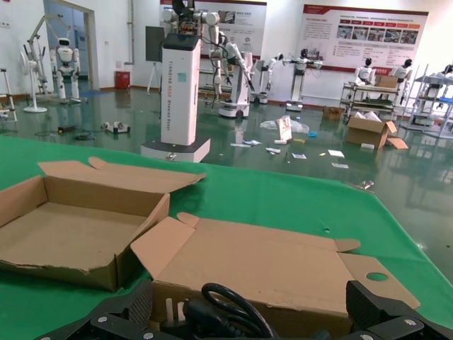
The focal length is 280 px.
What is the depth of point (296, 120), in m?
5.700
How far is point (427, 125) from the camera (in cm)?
562.6
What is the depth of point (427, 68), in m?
5.409
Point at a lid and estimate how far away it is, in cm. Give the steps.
Pixel: (148, 180)
Edges: (40, 162), (188, 184)
Size in the image = sqrt((188 - 40)^2 + (184 - 162)^2) = 150 px
Physical size: about 30.1 cm
Depth = focal length * physical size / size in the image = 280 * 30.1 / 150 = 56.2 cm
